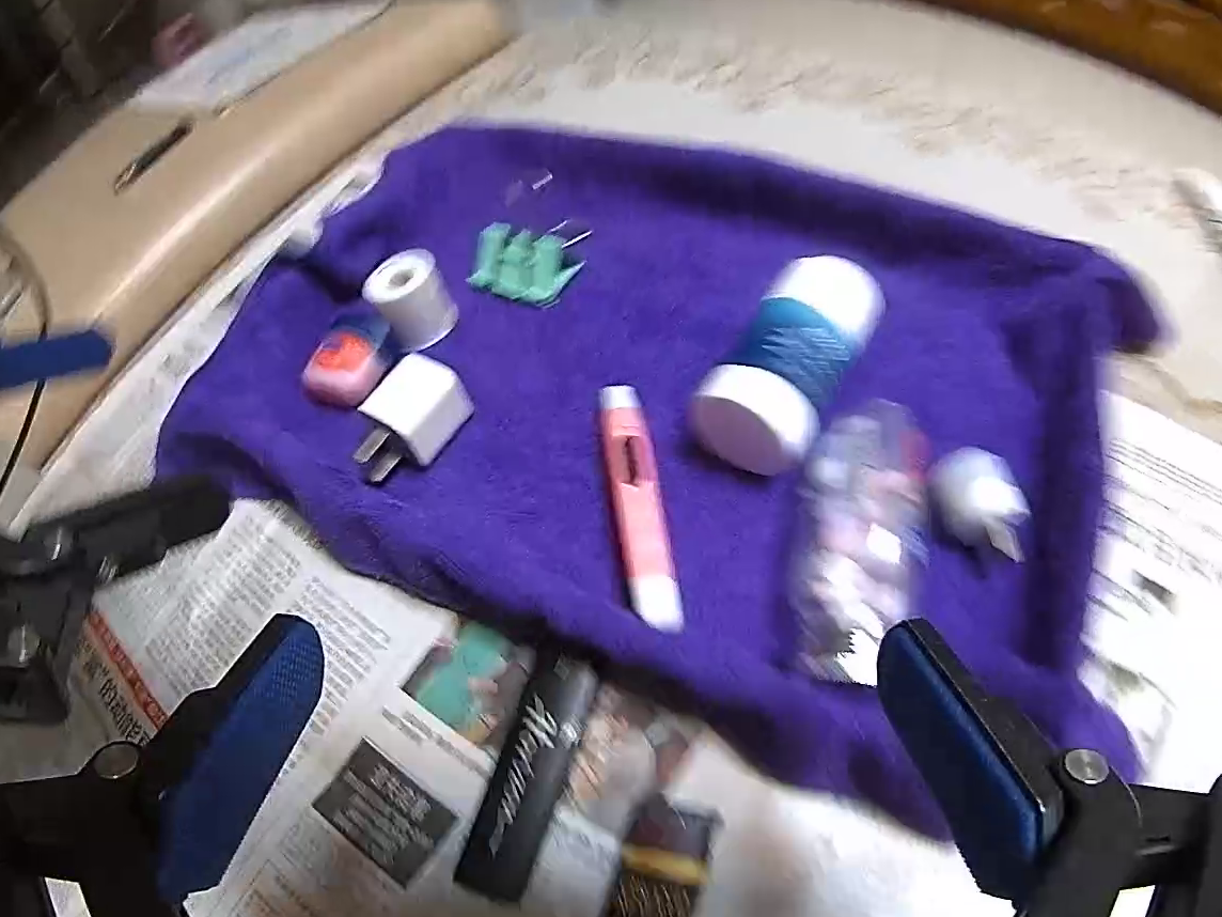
### To crop this photo so the blue-and-white tube is cut out but the pink Vaseline jar stays in, which side should be trimmed: left or right?
Right.

### If you stood opposite the camera facing the lens, which side is the pink Vaseline jar on, left or right?
Right.

### To widen the gap between the green binder clip and the blue-and-white tube, which way in the picture should the green binder clip be slid, left or right?
Left.

